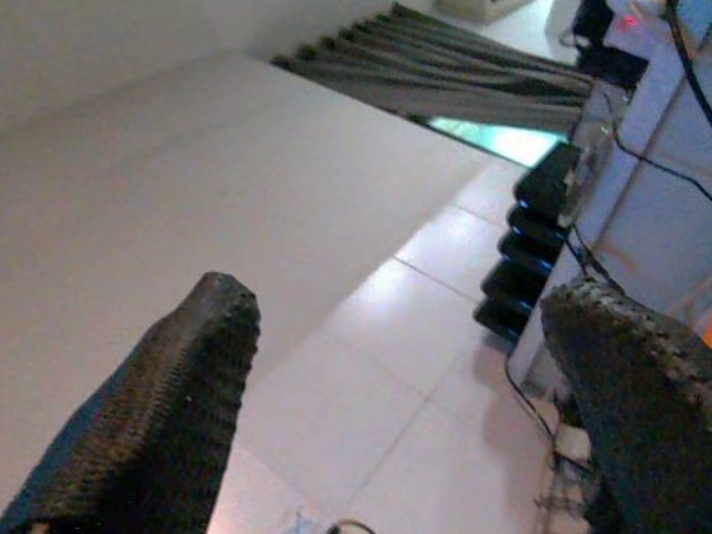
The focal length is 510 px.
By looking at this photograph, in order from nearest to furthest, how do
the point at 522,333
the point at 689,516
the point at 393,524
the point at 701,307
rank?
the point at 689,516
the point at 701,307
the point at 393,524
the point at 522,333

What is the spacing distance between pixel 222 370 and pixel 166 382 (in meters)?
0.02

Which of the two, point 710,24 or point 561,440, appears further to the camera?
point 561,440

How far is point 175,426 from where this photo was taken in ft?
0.22

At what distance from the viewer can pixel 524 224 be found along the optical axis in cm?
90.9

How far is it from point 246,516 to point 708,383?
935 mm

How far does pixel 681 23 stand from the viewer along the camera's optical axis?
0.49m

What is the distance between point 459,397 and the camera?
41.38 inches

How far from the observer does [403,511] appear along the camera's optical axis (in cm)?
88.4

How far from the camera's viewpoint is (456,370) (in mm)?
1100

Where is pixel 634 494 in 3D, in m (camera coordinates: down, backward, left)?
(0.034, -0.074, -0.042)

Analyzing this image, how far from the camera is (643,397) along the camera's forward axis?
7.2 centimetres

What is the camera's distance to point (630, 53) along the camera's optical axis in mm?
605

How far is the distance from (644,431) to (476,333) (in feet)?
3.75

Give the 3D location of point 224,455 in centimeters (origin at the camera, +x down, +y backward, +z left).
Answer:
(3.1, -8.3, 2.1)

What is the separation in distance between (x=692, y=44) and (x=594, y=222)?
0.904 ft

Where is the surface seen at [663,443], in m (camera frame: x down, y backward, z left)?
(0.024, -0.068, -0.042)

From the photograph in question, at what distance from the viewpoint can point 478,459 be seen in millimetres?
955

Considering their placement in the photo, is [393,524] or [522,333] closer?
[393,524]

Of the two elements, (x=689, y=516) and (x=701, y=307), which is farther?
(x=701, y=307)

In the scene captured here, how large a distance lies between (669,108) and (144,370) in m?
0.65

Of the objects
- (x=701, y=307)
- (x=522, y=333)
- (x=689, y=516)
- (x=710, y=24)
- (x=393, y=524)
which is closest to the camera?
(x=689, y=516)

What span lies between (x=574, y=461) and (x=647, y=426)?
3.022 feet
